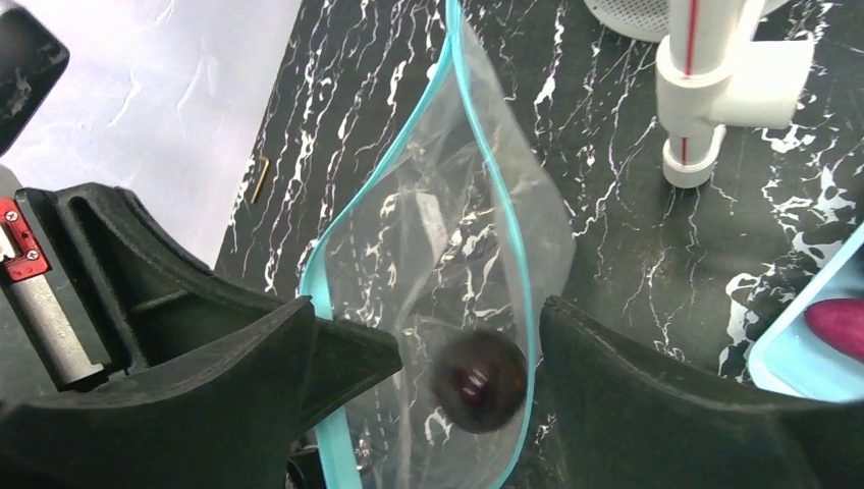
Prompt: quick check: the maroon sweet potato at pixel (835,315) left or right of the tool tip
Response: Right.

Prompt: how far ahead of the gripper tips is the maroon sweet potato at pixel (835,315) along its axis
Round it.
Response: 2 in.

